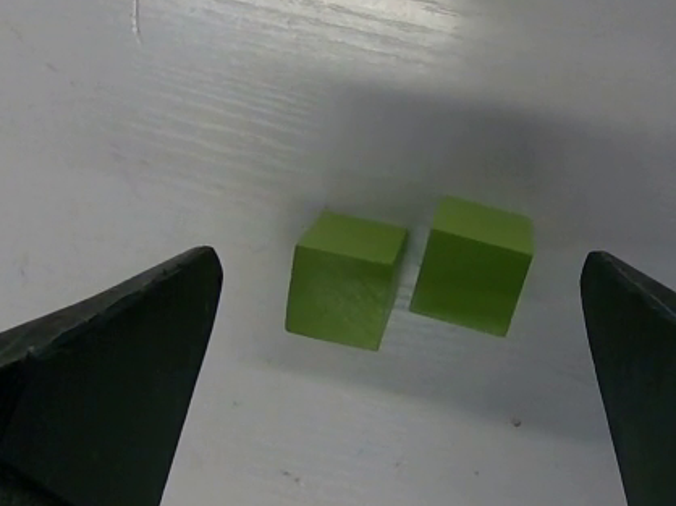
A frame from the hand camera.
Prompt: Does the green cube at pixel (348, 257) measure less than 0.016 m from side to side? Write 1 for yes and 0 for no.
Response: 0

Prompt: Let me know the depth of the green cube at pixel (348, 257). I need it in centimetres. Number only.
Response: 15.5

